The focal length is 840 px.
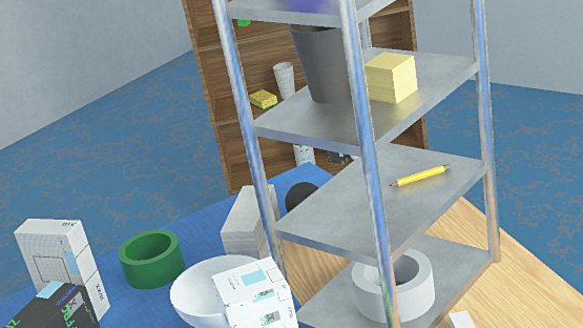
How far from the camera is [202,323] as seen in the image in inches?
44.89

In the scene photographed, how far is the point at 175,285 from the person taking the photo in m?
1.212

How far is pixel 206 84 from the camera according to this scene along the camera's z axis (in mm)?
2685

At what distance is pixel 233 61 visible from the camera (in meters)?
0.983

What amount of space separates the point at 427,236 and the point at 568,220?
1709 millimetres

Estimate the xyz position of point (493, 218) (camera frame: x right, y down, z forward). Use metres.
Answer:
(0.282, 0.076, 1.183)

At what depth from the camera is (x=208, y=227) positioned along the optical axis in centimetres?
145.0

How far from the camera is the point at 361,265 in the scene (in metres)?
1.165

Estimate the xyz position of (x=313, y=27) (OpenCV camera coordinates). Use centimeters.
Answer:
(2.8, -17.0, 106.0)

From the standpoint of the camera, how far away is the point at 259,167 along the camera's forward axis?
104.9cm

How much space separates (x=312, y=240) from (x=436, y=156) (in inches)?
9.73

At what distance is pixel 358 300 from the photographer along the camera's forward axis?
3.744ft

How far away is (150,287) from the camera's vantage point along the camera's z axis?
1.313 metres

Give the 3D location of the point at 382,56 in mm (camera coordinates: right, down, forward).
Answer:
(111, -131, 1029)
